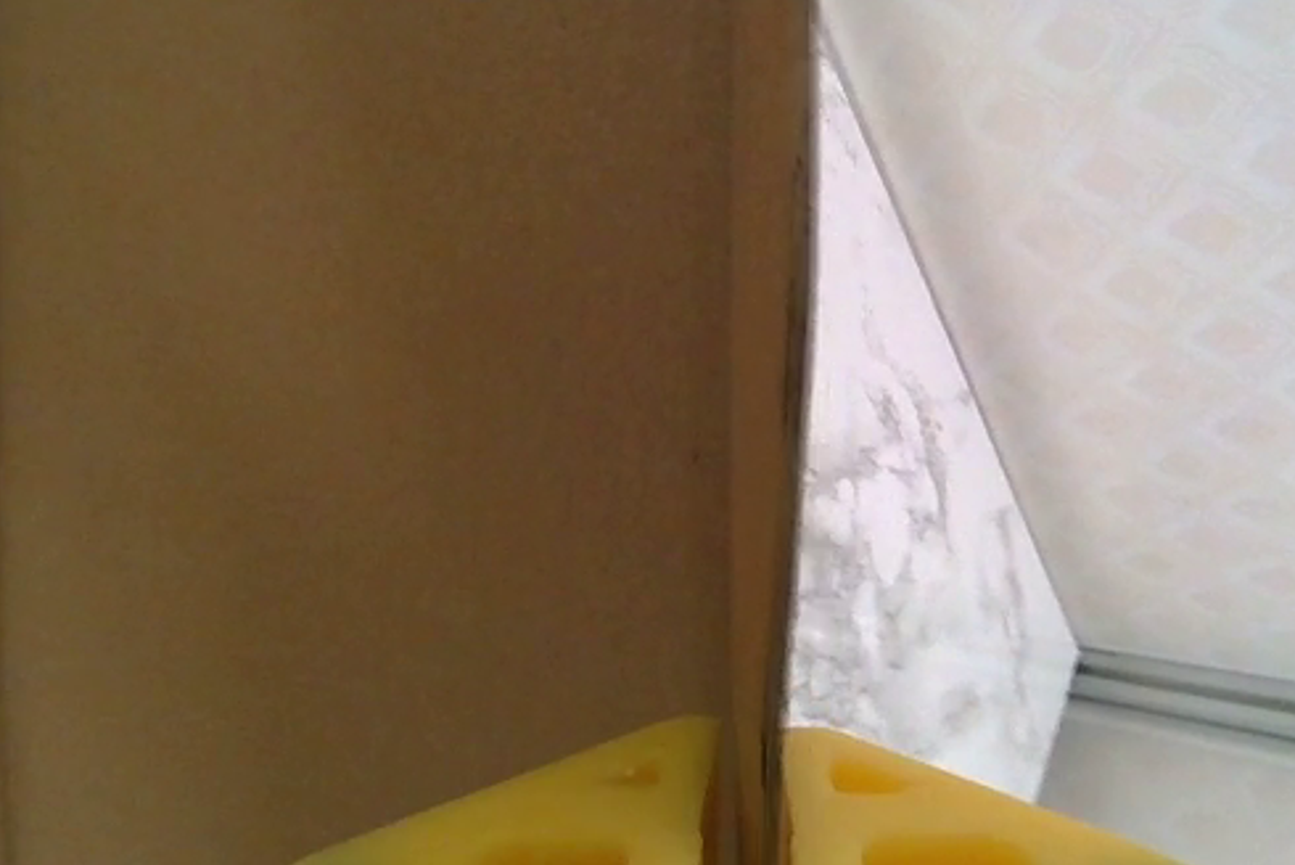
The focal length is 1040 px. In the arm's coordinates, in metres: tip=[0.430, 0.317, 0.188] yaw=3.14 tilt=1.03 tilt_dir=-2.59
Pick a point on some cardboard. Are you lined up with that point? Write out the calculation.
Cardboard: at (379, 125)
Spot straight below the gripper: (45, 594)
Error right in the image ≈ 0.015 m
Error up in the image ≈ 0.075 m
Image right, in the arm's axes = (cos(yaw), sin(yaw)) = (cos(3.14), sin(3.14)) = (-1.000, 0.002)
Image up, in the arm's axes = (-sin(yaw), cos(yaw)) = (-0.002, -1.000)
Move = error right × image right + error up × image up = 0.015 × (-1.000, 0.002) + 0.075 × (-0.002, -1.000) = (-0.015, -0.075) m
New position = tip + move = (0.430, 0.317) + (-0.015, -0.075) = (0.415, 0.242) m
Length of the move = √((-0.015)² + (-0.075)²) = 0.076 m
Lined up (within 0.02 m)? 0.076 ≥ 0.02, so no
